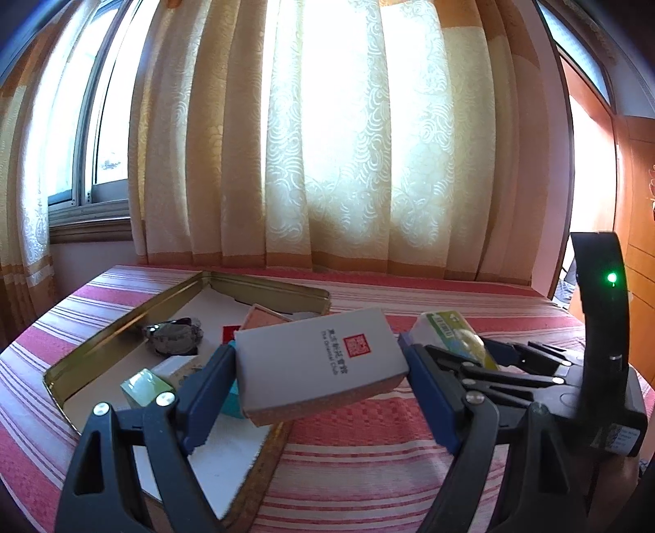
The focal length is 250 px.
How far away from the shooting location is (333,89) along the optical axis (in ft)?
1.253

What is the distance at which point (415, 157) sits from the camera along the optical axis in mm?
439

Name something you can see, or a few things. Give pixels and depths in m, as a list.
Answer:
- matte grey cardboard box [319,362]: 0.108 m
- gold tin [122,323]: 0.200 m
- small green cube [145,386]: 0.145 m
- pink flat box [266,317]: 0.243 m

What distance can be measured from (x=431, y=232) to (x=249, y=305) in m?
0.399

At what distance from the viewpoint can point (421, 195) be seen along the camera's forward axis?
0.469 m

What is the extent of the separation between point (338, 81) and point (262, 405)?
523 mm

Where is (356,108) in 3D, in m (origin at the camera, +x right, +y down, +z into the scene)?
(0.068, -0.323, 0.386)

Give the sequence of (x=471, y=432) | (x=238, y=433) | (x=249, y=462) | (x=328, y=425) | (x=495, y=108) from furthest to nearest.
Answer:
(x=495, y=108), (x=328, y=425), (x=238, y=433), (x=249, y=462), (x=471, y=432)

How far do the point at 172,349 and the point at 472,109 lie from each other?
0.706 metres

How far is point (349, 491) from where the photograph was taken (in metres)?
0.126

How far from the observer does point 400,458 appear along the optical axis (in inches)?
6.01

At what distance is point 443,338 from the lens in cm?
16.7

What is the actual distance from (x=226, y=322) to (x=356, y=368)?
240 millimetres

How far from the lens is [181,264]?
49.1cm

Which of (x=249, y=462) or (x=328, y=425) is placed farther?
(x=328, y=425)

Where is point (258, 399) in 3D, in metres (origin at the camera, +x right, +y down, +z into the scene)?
(-0.026, 0.050, 0.095)

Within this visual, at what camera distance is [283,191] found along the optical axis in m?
0.434

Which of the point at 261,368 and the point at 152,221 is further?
the point at 152,221
